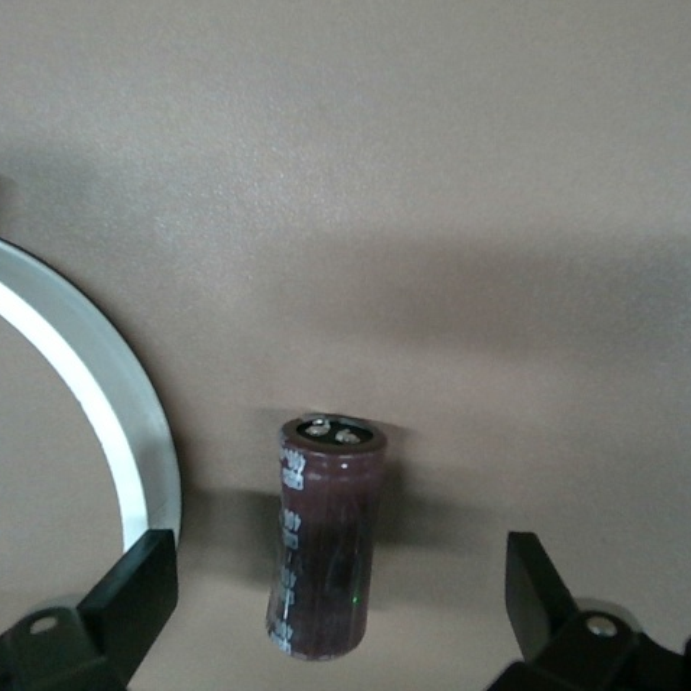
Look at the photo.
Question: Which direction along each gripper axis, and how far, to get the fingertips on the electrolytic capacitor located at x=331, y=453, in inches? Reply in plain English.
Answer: Roughly 0.0 inches left, 1.5 inches up and 0.7 inches back.

